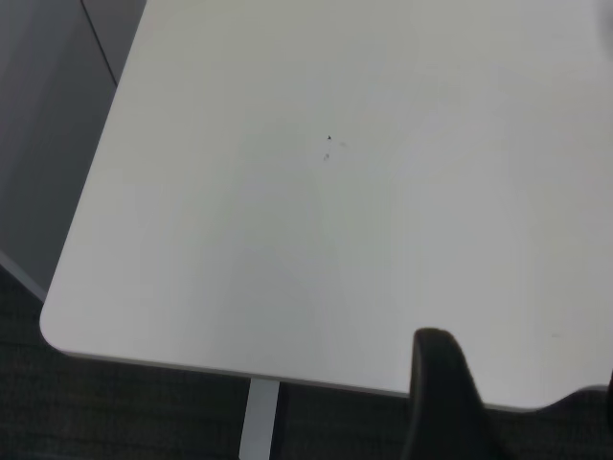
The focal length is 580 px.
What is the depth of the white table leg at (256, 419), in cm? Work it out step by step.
Actual span ≈ 6.6 cm
Edge pixels: (244, 418), (273, 422)
Span in the image = √((273 - 244)² + (422 - 418)²) = 29 px
Depth = focal length × actual span / span in the image = 580 × 6.6 / 29 = 132.0 cm
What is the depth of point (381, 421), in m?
1.363
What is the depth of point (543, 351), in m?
0.479
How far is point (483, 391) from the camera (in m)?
0.465
